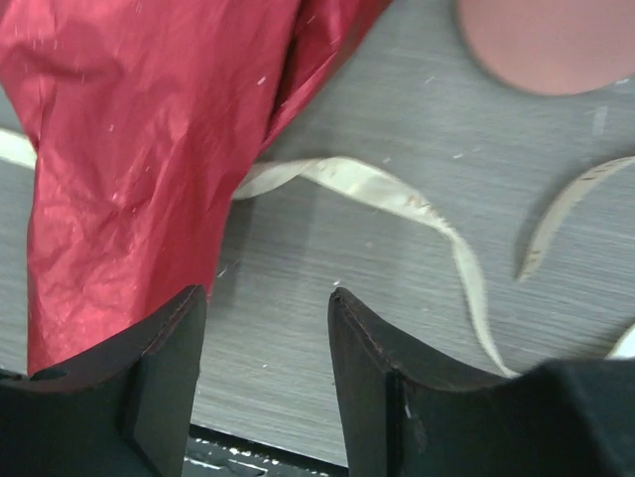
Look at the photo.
pixel (x=80, y=83) observed depth: 233 millimetres
pixel (x=219, y=106) camera distance: 235 millimetres
direct distance pixel (x=291, y=228)–pixel (x=566, y=335): 192 millimetres
